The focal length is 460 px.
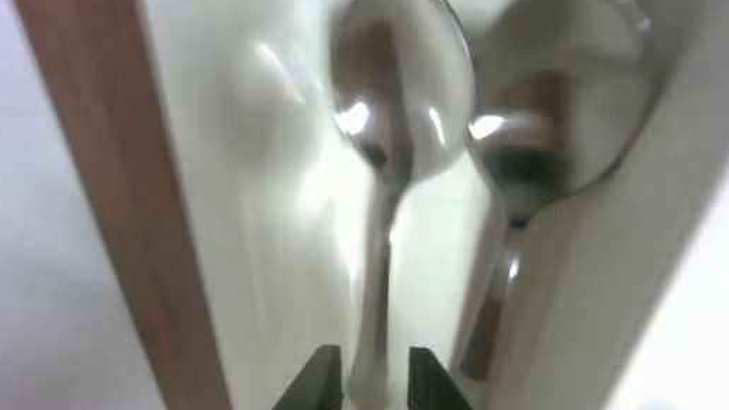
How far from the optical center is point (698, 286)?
133 mm

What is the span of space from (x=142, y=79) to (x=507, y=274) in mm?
156

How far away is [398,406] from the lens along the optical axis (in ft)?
0.711

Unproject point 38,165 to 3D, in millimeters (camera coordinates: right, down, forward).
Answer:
(-151, -18, 212)

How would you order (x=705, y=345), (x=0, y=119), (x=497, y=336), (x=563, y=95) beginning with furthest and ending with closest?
(x=0, y=119), (x=497, y=336), (x=705, y=345), (x=563, y=95)

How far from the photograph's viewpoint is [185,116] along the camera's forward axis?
6.99 inches

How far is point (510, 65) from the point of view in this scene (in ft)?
0.379

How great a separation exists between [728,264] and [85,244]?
27.8 centimetres

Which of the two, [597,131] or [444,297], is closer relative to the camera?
[597,131]

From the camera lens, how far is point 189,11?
0.498 ft

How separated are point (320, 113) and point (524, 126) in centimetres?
6.5

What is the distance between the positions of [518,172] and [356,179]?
0.184ft

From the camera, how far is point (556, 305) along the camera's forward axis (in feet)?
0.504

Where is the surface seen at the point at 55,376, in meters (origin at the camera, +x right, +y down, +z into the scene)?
(-0.168, 0.093, 0.248)

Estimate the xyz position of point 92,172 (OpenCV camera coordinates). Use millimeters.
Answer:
(-133, -16, 224)

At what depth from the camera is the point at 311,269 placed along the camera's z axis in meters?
0.191

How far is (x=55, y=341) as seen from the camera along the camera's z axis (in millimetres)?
243

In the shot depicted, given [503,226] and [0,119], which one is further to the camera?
[0,119]

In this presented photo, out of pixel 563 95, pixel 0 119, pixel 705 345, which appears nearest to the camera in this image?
pixel 563 95

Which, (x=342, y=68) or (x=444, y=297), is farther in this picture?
(x=444, y=297)

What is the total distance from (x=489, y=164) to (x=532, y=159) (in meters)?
0.012

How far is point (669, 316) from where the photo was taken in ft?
0.465

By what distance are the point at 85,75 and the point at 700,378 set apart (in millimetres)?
257
